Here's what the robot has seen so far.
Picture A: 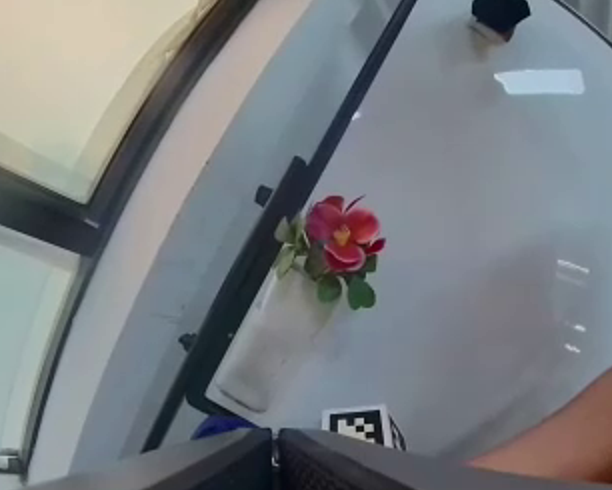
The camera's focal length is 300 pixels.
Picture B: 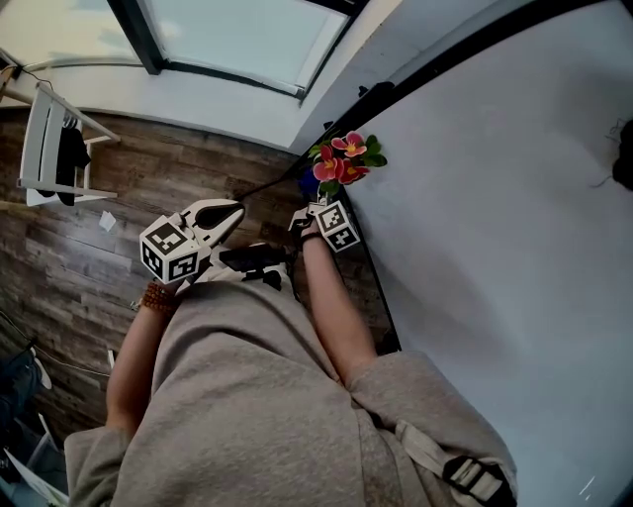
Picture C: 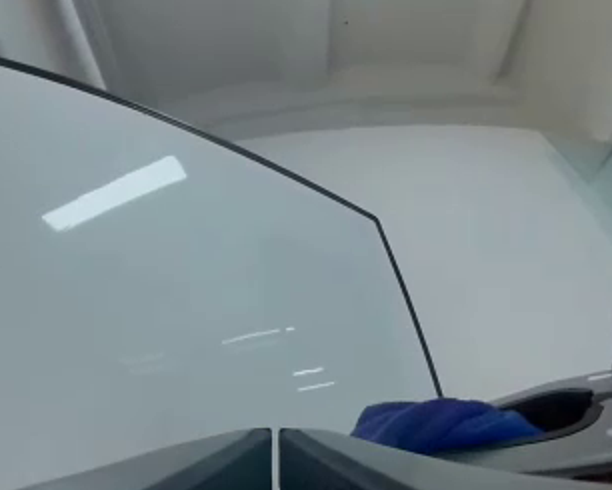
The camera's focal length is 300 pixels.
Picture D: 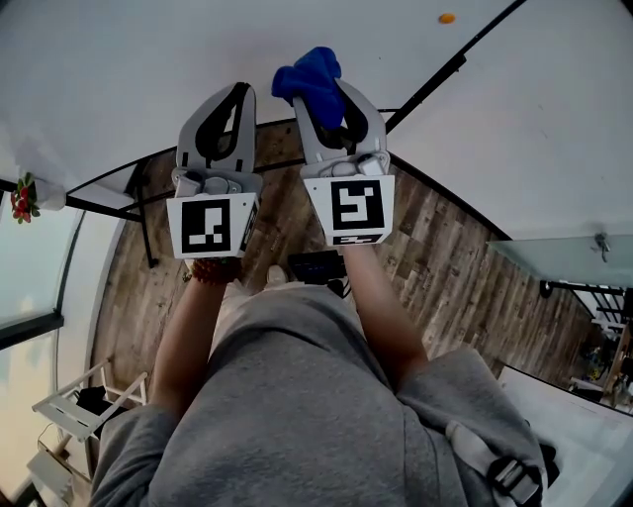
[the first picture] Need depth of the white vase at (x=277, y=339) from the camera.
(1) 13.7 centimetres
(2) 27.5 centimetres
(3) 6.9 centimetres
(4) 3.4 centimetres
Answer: (2) 27.5 centimetres
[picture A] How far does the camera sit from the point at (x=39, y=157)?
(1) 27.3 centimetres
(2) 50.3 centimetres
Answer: (2) 50.3 centimetres
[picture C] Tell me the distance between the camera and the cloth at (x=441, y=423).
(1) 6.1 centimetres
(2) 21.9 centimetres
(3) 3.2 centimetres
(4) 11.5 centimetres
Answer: (4) 11.5 centimetres
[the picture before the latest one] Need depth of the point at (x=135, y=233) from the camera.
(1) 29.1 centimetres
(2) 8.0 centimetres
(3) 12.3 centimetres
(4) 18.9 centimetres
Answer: (1) 29.1 centimetres
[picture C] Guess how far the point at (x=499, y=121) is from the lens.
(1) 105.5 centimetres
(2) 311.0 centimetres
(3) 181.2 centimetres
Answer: (3) 181.2 centimetres
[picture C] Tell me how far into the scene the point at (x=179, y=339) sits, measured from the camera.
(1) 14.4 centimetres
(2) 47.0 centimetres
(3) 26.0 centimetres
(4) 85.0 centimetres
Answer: (3) 26.0 centimetres
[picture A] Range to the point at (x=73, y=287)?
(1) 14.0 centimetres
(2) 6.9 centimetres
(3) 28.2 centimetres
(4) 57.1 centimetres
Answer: (4) 57.1 centimetres
